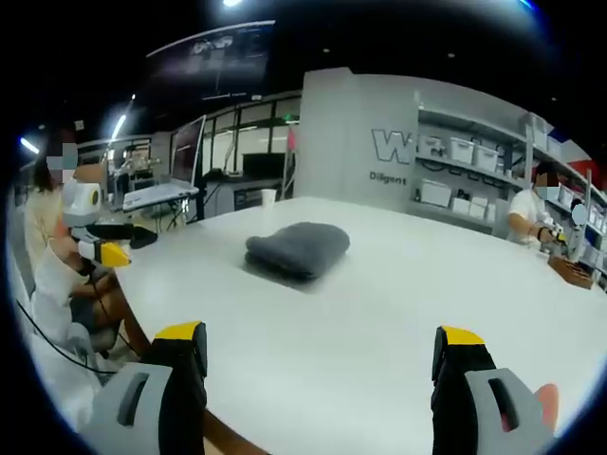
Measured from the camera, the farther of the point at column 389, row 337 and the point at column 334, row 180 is the point at column 334, row 180.
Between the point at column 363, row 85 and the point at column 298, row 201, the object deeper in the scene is the point at column 363, row 85.
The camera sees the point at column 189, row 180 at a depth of 57.5 cm.
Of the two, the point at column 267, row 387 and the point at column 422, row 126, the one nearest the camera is the point at column 267, row 387.
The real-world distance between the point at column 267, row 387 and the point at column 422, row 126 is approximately 298.4 cm.
